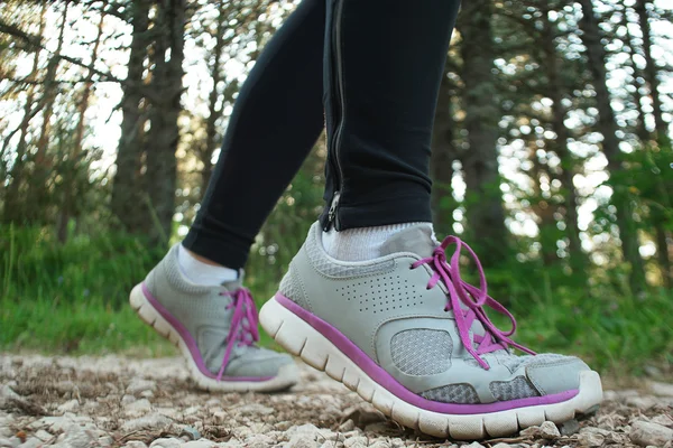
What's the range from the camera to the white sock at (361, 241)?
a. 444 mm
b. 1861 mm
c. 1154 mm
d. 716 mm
d
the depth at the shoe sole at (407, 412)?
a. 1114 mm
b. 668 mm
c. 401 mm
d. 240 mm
b
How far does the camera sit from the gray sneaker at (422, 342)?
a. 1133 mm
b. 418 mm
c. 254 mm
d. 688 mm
d
